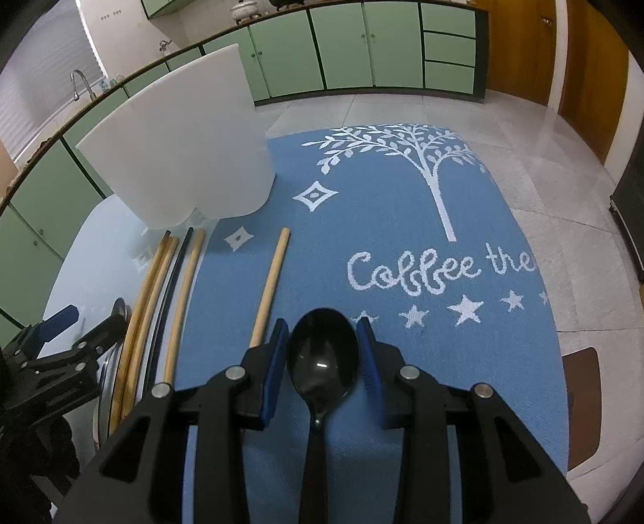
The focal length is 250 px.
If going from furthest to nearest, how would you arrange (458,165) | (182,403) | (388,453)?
1. (458,165)
2. (388,453)
3. (182,403)

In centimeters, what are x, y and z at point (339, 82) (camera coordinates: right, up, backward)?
(12.9, 132.8, -151.6)

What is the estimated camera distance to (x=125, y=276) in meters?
0.184

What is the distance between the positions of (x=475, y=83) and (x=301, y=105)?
1293 mm

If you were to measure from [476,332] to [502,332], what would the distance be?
16 millimetres

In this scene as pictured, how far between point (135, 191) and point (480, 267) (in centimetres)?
25.8

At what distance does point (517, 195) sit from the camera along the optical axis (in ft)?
2.568

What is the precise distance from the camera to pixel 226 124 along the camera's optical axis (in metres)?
0.128

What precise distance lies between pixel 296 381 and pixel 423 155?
0.198 metres

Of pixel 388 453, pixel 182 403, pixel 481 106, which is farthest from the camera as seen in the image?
pixel 481 106

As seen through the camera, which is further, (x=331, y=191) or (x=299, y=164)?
(x=299, y=164)

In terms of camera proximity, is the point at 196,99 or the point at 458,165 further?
the point at 458,165

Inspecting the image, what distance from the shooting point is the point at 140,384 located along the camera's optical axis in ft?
0.405

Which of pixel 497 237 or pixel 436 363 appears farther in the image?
pixel 497 237

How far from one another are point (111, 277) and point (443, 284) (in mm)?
289

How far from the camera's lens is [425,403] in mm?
61

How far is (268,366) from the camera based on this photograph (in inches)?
3.27

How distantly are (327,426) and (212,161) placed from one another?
0.549 feet

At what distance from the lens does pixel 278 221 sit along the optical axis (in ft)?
0.580

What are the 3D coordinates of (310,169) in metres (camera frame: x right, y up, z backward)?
(-0.009, 0.079, -0.205)

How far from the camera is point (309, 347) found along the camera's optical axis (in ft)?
0.347

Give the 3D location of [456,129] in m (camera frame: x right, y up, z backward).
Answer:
(0.742, 0.734, -1.104)

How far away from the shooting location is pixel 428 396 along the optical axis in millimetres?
63
